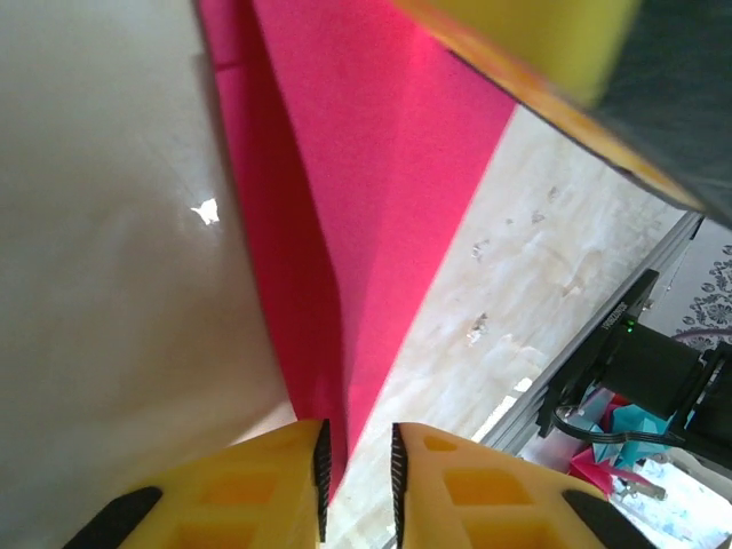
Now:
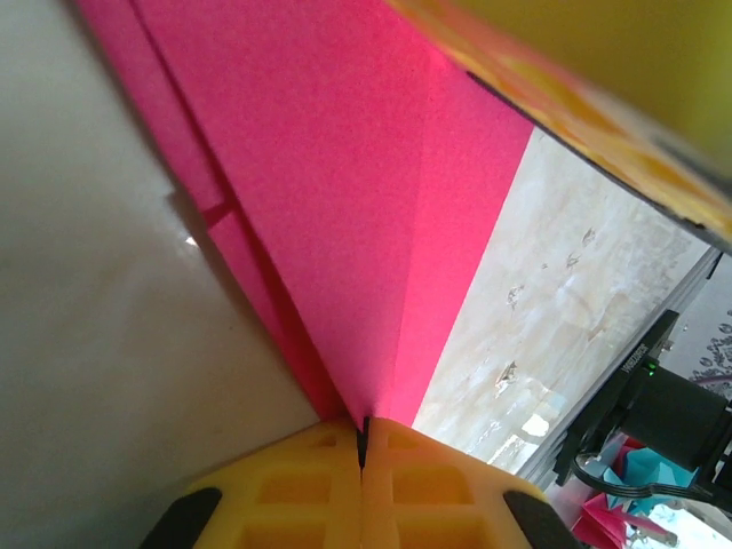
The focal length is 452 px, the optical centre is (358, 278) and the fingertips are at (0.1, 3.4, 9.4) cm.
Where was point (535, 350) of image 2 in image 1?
[507, 303]
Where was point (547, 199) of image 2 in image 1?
[506, 158]
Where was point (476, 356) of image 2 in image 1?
[444, 306]
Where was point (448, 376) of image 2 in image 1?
[418, 324]
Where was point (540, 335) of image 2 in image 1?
[511, 289]
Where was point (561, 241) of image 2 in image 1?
[524, 198]
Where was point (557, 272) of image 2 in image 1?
[524, 228]
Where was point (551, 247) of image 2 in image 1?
[514, 203]
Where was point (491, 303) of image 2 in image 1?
[455, 256]
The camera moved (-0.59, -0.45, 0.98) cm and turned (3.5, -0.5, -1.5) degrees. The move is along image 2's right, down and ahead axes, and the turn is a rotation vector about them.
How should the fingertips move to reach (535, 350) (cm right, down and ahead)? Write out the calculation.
In image 1: (507, 303)
Lens distortion: small
With the camera's turn undone = (507, 303) rotated by (-3.5, 0.5, 1.5) degrees = (511, 335)
Parallax in x = 511 - 535 = -24 px
Pixels from centre = 511 - 358 = 153 px
Depth = (focal length × move right - pixels from centre × move ahead) / parallax = (452 × (-0.59) - 153 × 0.98) / (-24) = (-266.68 - 149.94) / (-24) = -416.62 / (-24) = 17.4 cm
Right of the camera = (x - centre x) × depth / focal length = (535 - 358) × 17.4 / 452 = 6.8 cm
Down from the camera = (y - centre y) × depth / focal length = (350 - 278) × 17.4 / 452 = 2.8 cm
From the fingertips = (right, down, depth) - fingertips = (6.8, 2.8, 17.4) - (0.1, 3.4, 9.4) = (6.7, -0.6, 8.0) cm
Between the fingers? no
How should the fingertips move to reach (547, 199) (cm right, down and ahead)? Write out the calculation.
In image 1: (506, 158)
Lens distortion: small
With the camera's turn undone = (506, 158) rotated by (-3.5, 0.5, 1.5) degrees = (511, 191)
Parallax in x = 511 - 547 = -36 px
Pixels from centre = 511 - 358 = 153 px
Depth = (focal length × move right - pixels from centre × move ahead) / parallax = (452 × (-0.59) - 153 × 0.98) / (-36) = (-266.68 - 149.94) / (-36) = -416.62 / (-36) = 11.6 cm
Right of the camera = (x - centre x) × depth / focal length = (547 - 358) × 11.6 / 452 = 4.9 cm
Down from the camera = (y - centre y) × depth / focal length = (199 - 278) × 11.6 / 452 = -2.0 cm
From the fingertips = (right, down, depth) - fingertips = (4.9, -2.0, 11.6) - (0.1, 3.4, 9.4) = (4.8, -5.4, 2.2) cm
Between the fingers? no
